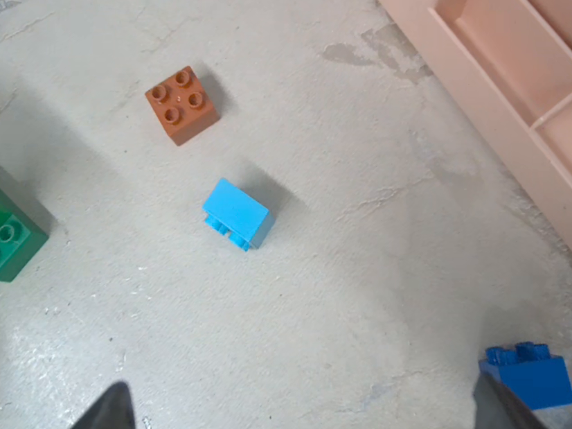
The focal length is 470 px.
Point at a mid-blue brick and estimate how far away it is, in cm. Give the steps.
Location: (239, 218)
Edges: (209, 196), (264, 236)
Size in the image = sqrt((264 - 209)**2 + (236 - 196)**2) = 68 px
Real size ~ 3.5 cm
Distance from the camera = focal length * real size / size in the image = 470 * 3.5 / 68 = 24.2 cm
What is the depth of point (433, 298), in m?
0.262
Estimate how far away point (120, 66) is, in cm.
31.0
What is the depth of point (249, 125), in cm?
29.5
